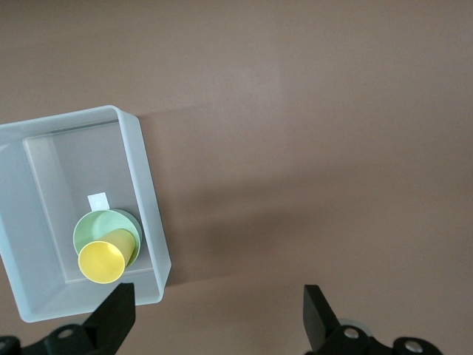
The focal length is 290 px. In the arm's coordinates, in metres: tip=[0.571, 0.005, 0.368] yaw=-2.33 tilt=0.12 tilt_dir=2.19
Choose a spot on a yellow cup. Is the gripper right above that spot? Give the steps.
Yellow cup: pixel (103, 259)
Going straight down, the gripper lands at: (237, 172)
Gap right in the image: about -0.225 m
Gap up in the image: about -0.125 m
Image right, in the arm's axes = (cos(yaw), sin(yaw)) = (cos(-2.33), sin(-2.33)) = (-0.688, -0.725)
Image up, in the arm's axes = (-sin(yaw), cos(yaw)) = (0.725, -0.688)
Move = gap right * image right + gap up * image up = -0.225 * (-0.688, -0.725) + (-0.125) * (0.725, -0.688) = (0.064, 0.249) m
Target = tip + move = (0.571, 0.005) + (0.064, 0.249) = (0.635, 0.254) m
Length of the move = sqrt(0.064^2 + 0.249^2) = 0.257 m
Lined up (within 0.02 m)? 0.257 >= 0.02, so no
